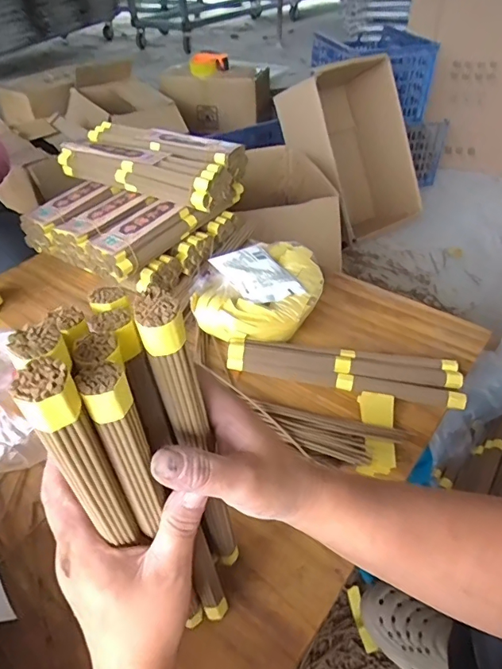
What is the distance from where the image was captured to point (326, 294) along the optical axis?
2.517 feet

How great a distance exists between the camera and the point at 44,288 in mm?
820

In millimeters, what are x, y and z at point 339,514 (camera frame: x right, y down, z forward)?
(61, 125, 319)

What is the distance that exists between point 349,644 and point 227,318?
0.585 meters

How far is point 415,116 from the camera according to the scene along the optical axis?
71.00 inches

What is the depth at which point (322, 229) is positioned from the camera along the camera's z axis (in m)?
1.099

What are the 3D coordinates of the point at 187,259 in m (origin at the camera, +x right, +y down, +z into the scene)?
(-0.109, -0.130, 0.796)

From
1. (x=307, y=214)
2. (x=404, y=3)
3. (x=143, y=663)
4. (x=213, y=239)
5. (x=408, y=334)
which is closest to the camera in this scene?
(x=143, y=663)

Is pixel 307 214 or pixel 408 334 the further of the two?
pixel 307 214

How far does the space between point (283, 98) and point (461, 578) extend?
1403 mm

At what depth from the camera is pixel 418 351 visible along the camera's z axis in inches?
26.07

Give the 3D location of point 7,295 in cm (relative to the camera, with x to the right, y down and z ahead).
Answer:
(-41.5, -6.6, 78.3)

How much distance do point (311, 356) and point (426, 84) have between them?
5.196ft

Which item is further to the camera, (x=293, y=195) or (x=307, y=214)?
(x=293, y=195)

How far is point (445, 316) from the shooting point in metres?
0.703

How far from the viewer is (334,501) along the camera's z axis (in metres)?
0.318

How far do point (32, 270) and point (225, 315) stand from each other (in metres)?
0.439

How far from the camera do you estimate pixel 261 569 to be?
0.451 meters

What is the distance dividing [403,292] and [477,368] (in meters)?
0.518

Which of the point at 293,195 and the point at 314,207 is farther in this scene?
the point at 293,195

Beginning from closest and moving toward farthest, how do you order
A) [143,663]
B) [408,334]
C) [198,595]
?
[143,663] < [198,595] < [408,334]

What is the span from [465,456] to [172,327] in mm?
810
